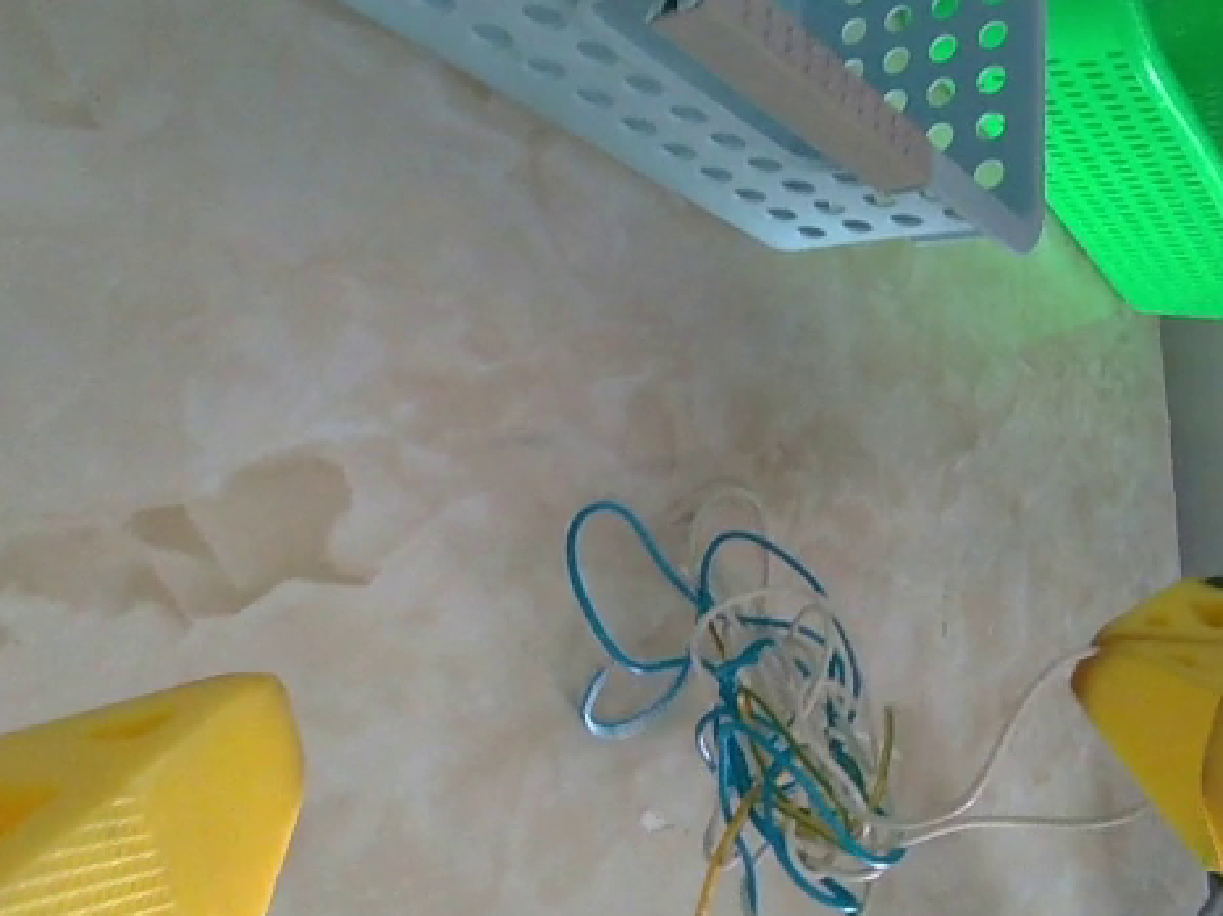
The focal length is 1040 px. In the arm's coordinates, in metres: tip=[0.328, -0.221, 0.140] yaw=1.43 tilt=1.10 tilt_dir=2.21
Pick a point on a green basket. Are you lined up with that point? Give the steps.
Green basket: at (1184, 111)
Spot straight below the gripper: (119, 663)
Error right in the picture ≈ 0.280 m
Error up in the picture ≈ 0.179 m
Picture right, in the arm's axes = (cos(yaw), sin(yaw)) = (cos(1.43), sin(1.43)) = (0.140, 0.990)
Picture up, in the arm's axes = (-sin(yaw), cos(yaw)) = (-0.990, 0.140)
Move = error right × picture right + error up × picture up = 0.280 × (0.140, 0.990) + 0.179 × (-0.990, 0.140) = (-0.138, 0.302) m
Target = tip + move = (0.328, -0.221) + (-0.138, 0.302) = (0.190, 0.081) m
Distance to move = √((-0.138)² + 0.302²) = 0.332 m
Lined up (within 0.02 m)? 0.332 ≥ 0.02, so no
